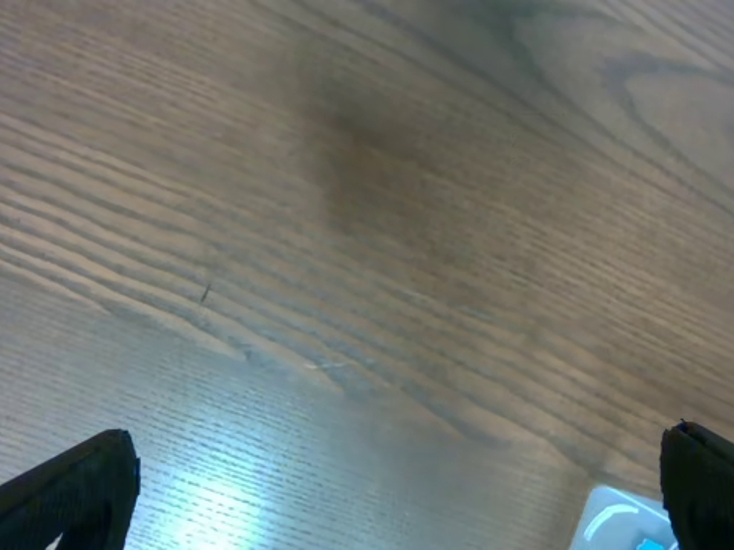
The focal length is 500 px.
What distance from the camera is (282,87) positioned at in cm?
29.7

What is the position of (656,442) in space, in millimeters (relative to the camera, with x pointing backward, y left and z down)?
(-305, -189, 109)

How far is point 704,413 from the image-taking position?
1.011 feet

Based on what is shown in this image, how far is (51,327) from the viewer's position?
28.1 centimetres

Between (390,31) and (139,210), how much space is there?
0.18m

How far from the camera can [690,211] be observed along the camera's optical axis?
0.31 metres

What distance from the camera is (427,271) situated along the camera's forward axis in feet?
0.98

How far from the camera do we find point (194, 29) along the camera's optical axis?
29.5 centimetres

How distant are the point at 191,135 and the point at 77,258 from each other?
0.09m

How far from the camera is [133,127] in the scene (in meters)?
0.29

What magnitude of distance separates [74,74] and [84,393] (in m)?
0.17

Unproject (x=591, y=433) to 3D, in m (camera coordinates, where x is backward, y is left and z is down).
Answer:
(-0.302, -0.142, 0.101)

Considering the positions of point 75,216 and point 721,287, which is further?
point 721,287

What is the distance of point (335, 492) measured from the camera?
288 mm

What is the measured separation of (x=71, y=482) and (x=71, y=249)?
0.24 metres

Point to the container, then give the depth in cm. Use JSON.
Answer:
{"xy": [613, 518], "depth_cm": 29.9}

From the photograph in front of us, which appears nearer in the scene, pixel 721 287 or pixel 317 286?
pixel 317 286
